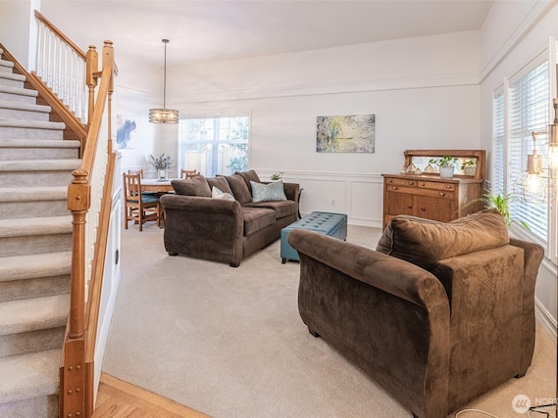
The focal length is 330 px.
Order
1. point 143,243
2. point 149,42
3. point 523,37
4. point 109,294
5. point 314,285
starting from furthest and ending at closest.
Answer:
point 149,42, point 143,243, point 523,37, point 109,294, point 314,285

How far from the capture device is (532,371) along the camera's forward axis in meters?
1.81

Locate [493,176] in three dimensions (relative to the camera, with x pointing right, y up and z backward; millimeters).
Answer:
(2792, 421, -4202)

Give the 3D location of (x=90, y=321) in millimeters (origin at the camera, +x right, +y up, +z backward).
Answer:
(-910, -546, -1623)

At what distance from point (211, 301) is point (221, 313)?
10.3 inches

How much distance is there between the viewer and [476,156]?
15.0ft

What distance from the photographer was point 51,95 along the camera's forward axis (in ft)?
11.8

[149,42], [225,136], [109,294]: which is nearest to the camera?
[109,294]

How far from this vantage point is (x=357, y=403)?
158cm

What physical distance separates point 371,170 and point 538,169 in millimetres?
4326

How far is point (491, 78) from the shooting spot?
4233 mm

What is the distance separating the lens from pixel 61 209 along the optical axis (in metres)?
2.33

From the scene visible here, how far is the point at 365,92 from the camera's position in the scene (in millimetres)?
5735

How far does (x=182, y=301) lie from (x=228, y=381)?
113 cm

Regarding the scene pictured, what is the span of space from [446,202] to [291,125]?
3.26m

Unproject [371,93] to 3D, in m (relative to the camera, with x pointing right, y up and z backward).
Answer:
(1.61, 2.02, -5.70)

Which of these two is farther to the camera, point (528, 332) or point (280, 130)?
point (280, 130)

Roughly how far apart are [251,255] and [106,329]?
2.01m

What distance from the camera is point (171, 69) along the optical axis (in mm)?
7408

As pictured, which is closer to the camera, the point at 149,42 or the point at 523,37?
the point at 523,37

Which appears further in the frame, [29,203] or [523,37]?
[523,37]

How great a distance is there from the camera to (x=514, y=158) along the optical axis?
3341 mm

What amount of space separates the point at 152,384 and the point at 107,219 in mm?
1097
